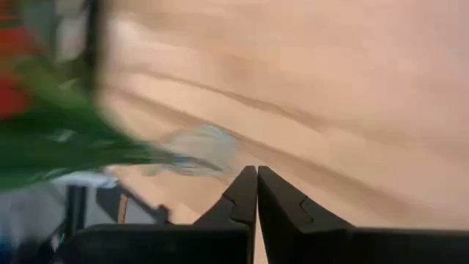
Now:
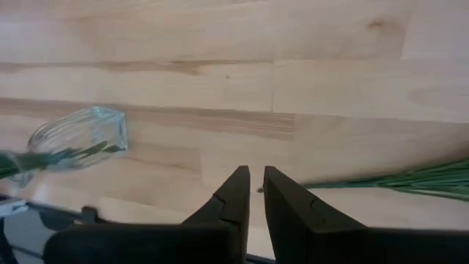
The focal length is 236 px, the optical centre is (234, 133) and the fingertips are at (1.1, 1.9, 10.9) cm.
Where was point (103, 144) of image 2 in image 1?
[210, 161]
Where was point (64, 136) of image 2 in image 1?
[186, 142]
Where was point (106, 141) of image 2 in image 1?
[212, 159]
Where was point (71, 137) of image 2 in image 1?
[190, 145]
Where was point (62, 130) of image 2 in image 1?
[187, 137]
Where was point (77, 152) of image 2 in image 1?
[193, 161]
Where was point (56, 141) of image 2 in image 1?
[179, 144]
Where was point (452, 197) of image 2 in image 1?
out of view
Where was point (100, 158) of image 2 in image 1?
[201, 172]
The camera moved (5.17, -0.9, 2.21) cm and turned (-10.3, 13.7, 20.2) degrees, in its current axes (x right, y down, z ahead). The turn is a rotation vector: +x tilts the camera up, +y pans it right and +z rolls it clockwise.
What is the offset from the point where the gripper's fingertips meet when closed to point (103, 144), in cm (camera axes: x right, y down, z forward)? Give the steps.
Match in image 1: (210, 161)
Lens distortion: small
Without the rotation = (210, 161) rotated by (10.3, -13.7, -20.2) degrees = (156, 136)
Parallax in x = 156 − 103 = 53 px
Pixels from centre = 156 − 234 = -78 px
Depth = (focal length × move right − pixels from centre × move ahead) ÷ parallax = (236 × 5.17 − (-78) × 2.21) ÷ 53 = (1220.12 − (-172.38)) ÷ 53 = 1392.5 ÷ 53 = 26.3 cm
Right of the camera ≈ -14.8 cm
Down from the camera ≈ 1.3 cm
From the fingertips = (right, down, depth) − fingertips = (-14.8, 1.3, 26.3) − (1.1, 1.9, 10.9) = (-15.9, -0.6, 15.4) cm
Would the fingertips close on that exact spot? no
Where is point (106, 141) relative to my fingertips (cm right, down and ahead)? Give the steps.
Match in image 1: (212, 159)
Lens distortion: small
Without the rotation = (212, 159) rotated by (10.3, -13.7, -20.2) degrees = (157, 134)
Parallax in x = 157 − 106 = 51 px
Pixels from centre = 157 − 234 = -77 px
Depth = (focal length × move right − pixels from centre × move ahead) ÷ parallax = (236 × 5.17 − (-77) × 2.21) ÷ 51 = (1220.12 − (-170.17)) ÷ 51 = 1390.29 ÷ 51 = 27.3 cm
Right of the camera = (x − centre x) × depth ÷ focal length = (106 − 234) × 27.3 ÷ 236 = -14.8 cm
Down from the camera = (y − centre y) × depth ÷ focal length = (141 − 133) × 27.3 ÷ 236 = 0.9 cm
From the fingertips = (right, down, depth) − fingertips = (-14.8, 0.9, 27.3) − (1.1, 1.9, 10.9) = (-15.9, -1.0, 16.4) cm
Would the fingertips close on that exact spot? no
